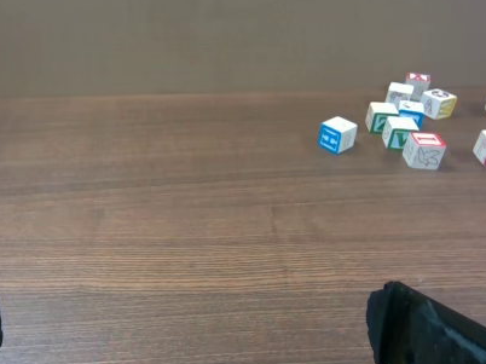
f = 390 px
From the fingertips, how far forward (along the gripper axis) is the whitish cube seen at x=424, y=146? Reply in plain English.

The forward offset of the whitish cube seen at x=424, y=146 from the gripper's fingertips along the approach axis is 31.8 cm.

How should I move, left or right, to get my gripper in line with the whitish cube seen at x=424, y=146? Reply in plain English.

The lateral correction needed for the whitish cube seen at x=424, y=146 is to the right.

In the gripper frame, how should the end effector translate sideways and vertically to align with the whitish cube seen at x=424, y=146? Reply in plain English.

The sideways and vertical offset from the gripper's axis to the whitish cube seen at x=424, y=146 is 25.4 cm to the right and 9.7 cm down.

